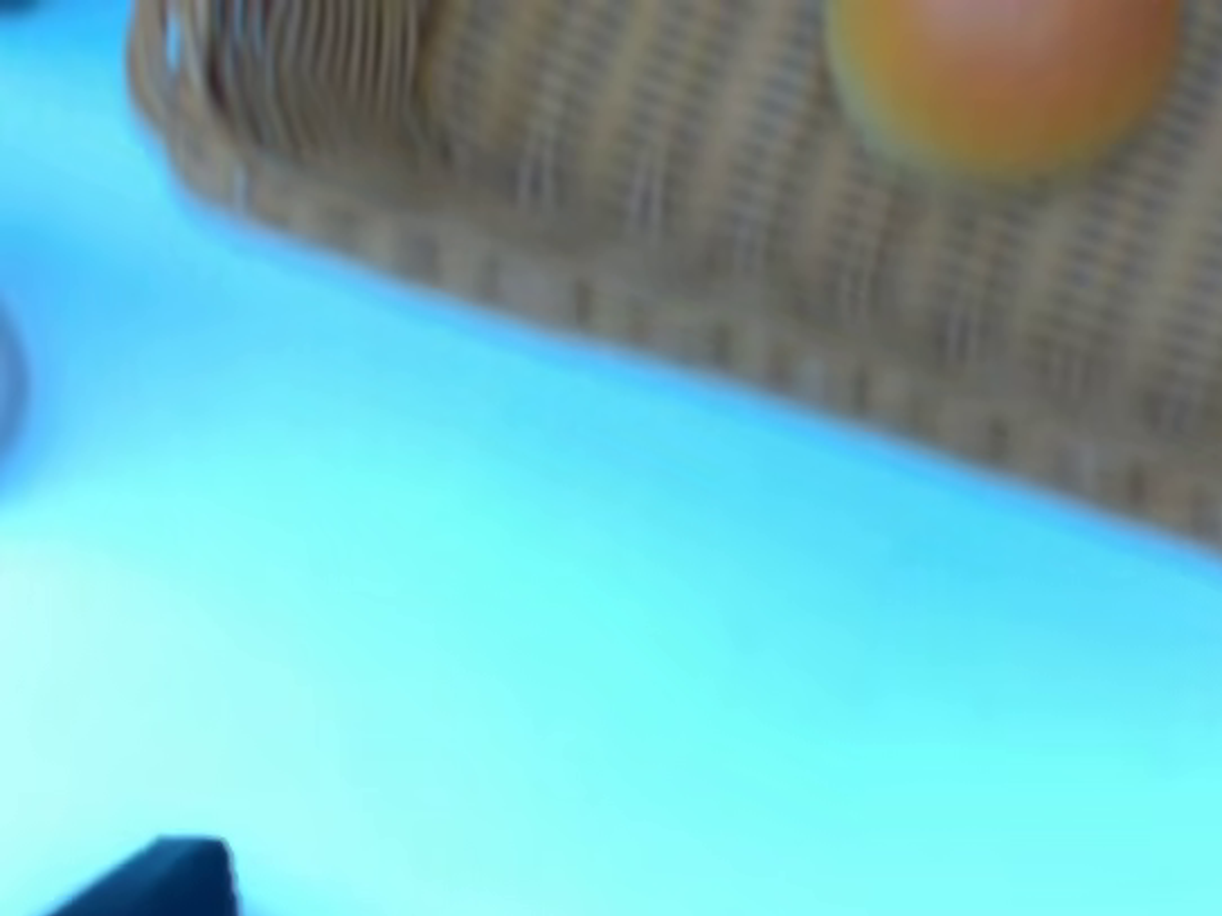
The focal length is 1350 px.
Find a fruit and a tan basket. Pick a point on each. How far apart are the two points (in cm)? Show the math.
Fruit: at (982, 88), depth ~ 25.2 cm
Tan basket: at (1182, 338), depth ~ 29.2 cm
Offset across the image ~ 6.4 cm
Depth offset = 29.2 - 25.2 = 4.0 cm
Distance = sqrt(offset across the image**2 + depth offset**2) = sqrt(6.4**2 + 4.0**2) = 7.5 cm
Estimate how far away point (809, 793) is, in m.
0.300
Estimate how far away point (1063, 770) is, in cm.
30.1
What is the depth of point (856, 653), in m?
0.301
